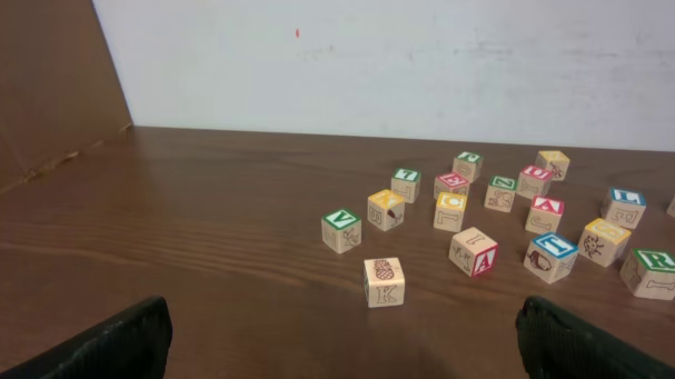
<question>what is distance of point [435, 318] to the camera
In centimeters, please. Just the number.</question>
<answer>30</answer>
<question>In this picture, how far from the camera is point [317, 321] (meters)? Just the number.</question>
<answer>0.30</answer>
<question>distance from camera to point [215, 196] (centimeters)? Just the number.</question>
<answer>47</answer>
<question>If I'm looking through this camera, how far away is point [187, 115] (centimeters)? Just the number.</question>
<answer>68</answer>
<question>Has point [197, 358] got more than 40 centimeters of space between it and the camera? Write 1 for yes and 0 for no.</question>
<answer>0</answer>
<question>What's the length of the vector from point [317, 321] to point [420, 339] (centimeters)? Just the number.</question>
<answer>8</answer>
